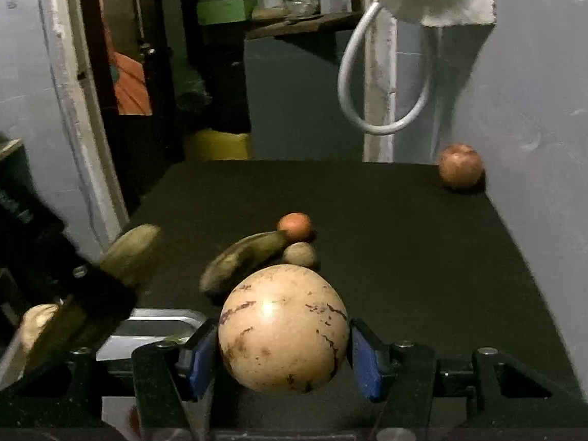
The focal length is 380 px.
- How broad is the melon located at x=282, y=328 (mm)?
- approx. 45 millimeters
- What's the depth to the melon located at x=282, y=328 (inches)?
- approx. 4.6 inches
